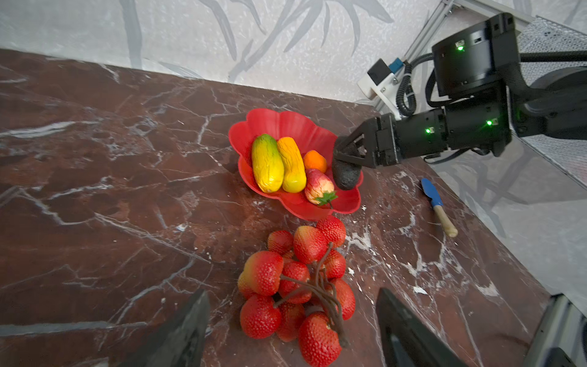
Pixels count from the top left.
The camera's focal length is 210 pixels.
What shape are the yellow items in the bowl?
Long and rounded
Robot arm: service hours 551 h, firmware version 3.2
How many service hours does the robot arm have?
551 h
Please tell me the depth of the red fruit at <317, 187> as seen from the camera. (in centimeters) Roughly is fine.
Roughly 34 cm.
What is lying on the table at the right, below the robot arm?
It is a small tool with a blue head and a light-coloured handle.
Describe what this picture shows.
A black robot arm reaches into a red bowl of fruit on a dark reddish-brown marbled table, with a pile of red and yellow fruit in front of it.
